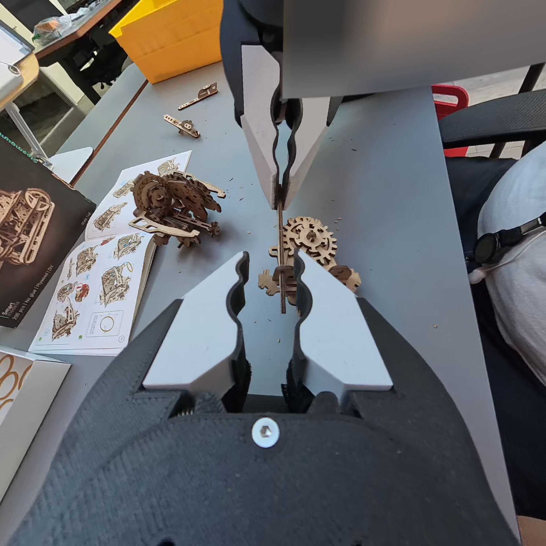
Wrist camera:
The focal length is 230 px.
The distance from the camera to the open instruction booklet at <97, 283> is 10.4in.
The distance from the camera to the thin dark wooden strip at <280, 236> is 6.4in.
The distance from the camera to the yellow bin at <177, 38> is 18.3in.
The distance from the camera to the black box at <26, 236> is 11.3in.
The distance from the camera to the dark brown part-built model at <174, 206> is 10.1in.
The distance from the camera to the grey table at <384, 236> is 7.7in.
